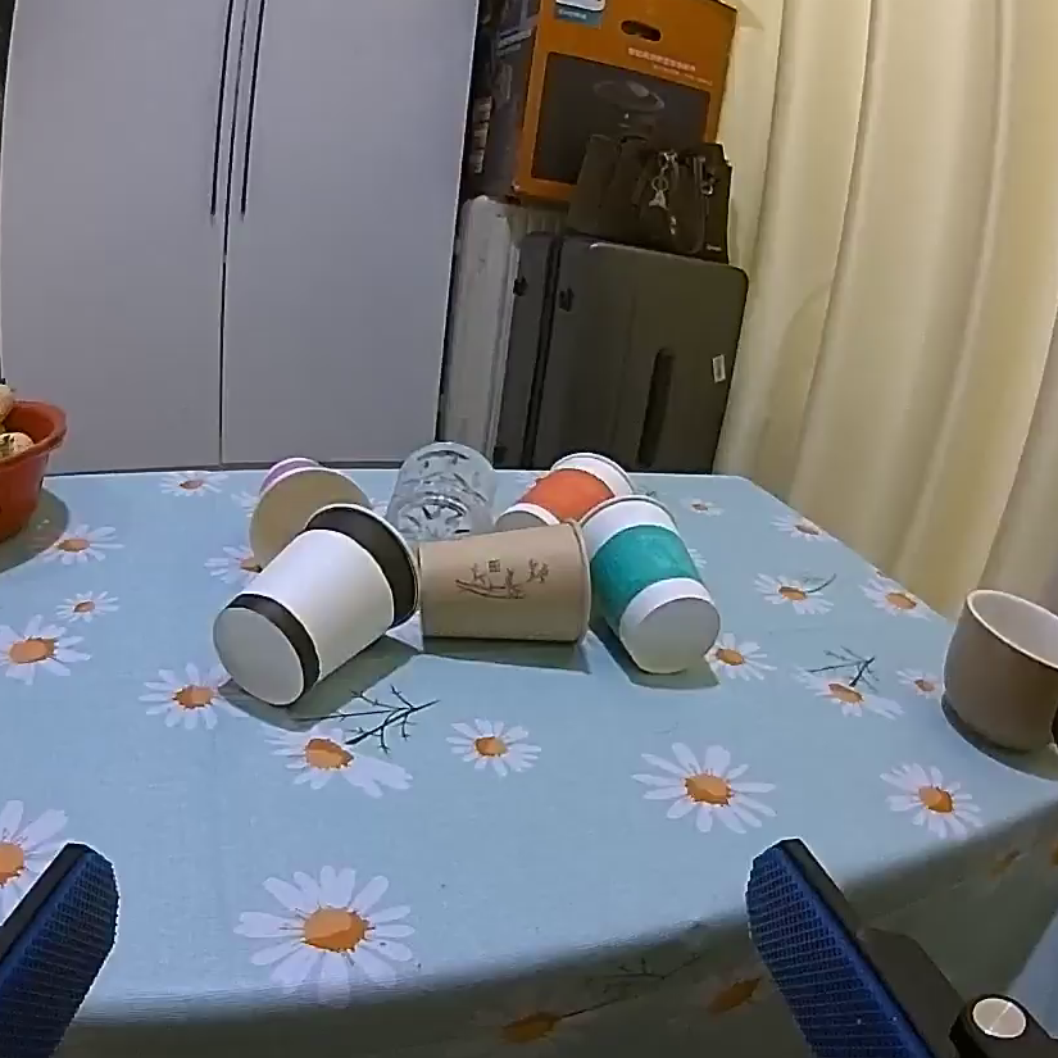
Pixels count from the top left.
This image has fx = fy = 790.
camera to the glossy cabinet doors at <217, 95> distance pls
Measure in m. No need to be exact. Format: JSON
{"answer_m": 1.33}

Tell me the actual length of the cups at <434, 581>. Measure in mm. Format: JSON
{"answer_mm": 90}

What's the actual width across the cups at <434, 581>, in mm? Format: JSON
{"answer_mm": 59}

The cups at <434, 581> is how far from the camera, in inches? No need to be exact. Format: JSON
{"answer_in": 16}

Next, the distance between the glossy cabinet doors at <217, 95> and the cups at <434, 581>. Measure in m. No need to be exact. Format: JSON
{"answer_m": 1.49}

